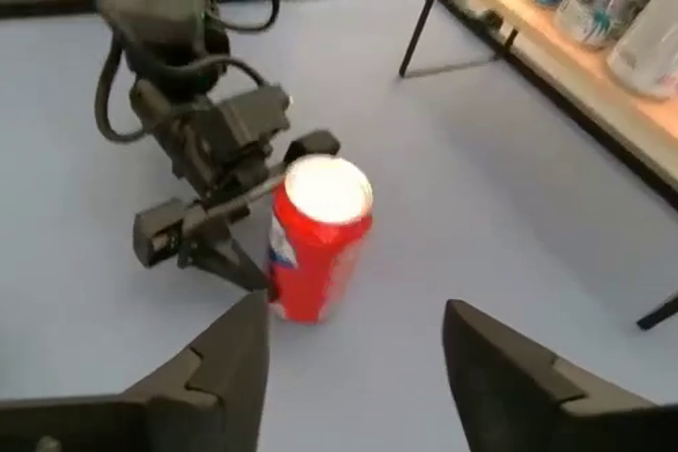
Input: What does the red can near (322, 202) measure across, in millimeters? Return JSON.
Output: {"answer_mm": 55}
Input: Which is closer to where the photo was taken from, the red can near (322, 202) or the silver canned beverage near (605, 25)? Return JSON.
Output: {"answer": "red can"}
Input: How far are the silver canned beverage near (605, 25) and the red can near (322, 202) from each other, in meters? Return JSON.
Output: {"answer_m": 0.34}
